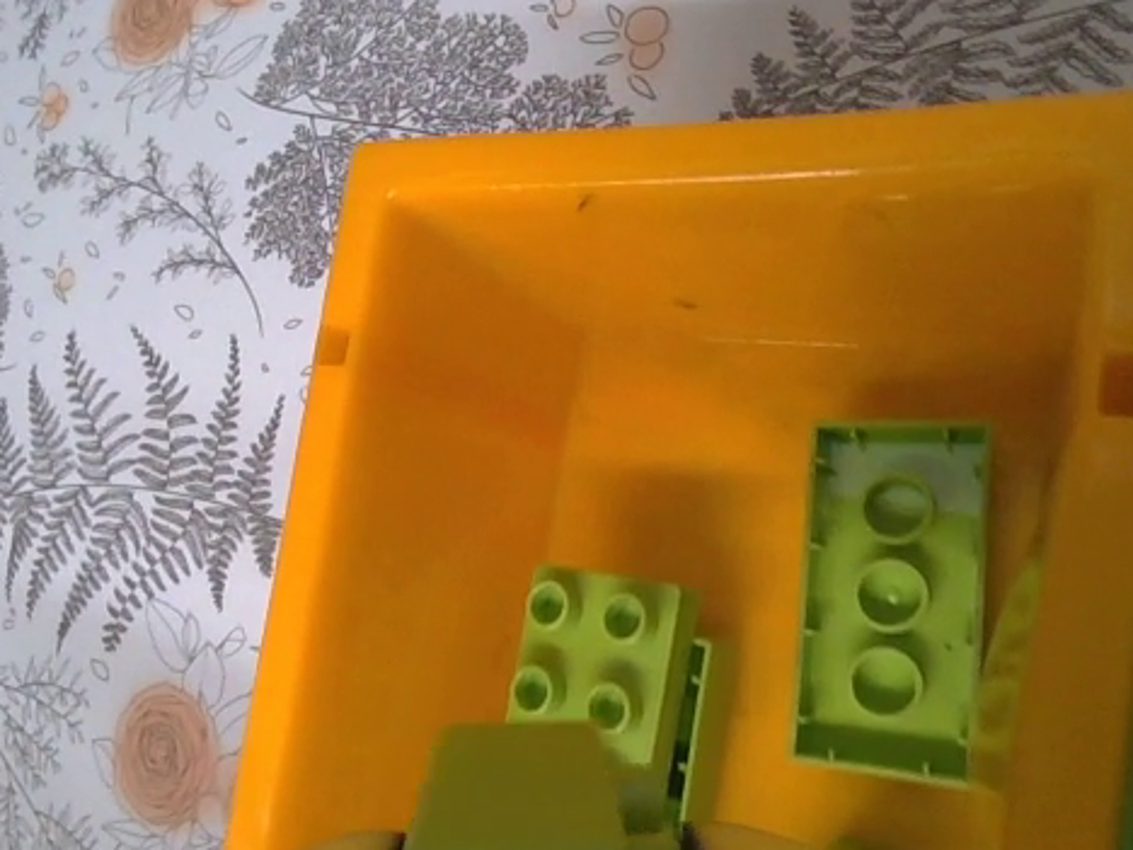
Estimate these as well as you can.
Moving the orange bin at x=589, y=340 over to the green brick at x=896, y=529 requires a horizontal shift in the frame to the right.
The green brick at x=896, y=529 is the target; the vertical direction the orange bin at x=589, y=340 needs to travel in the image is down.
